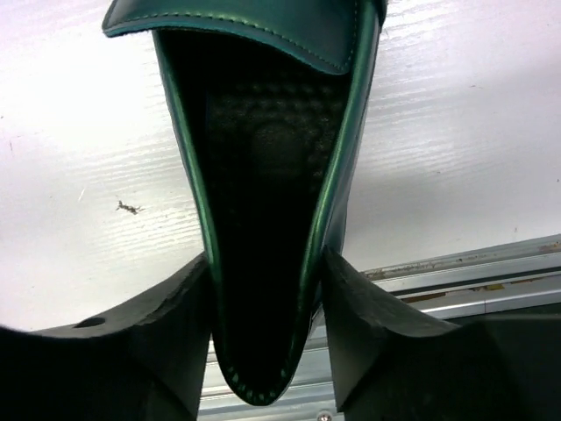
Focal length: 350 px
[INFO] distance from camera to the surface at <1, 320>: 237 millimeters.
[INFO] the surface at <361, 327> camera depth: 72 millimeters.
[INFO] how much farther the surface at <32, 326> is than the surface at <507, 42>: 63 millimeters.
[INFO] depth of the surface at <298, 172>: 161 millimeters.
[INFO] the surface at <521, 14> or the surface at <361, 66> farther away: The surface at <521, 14>.
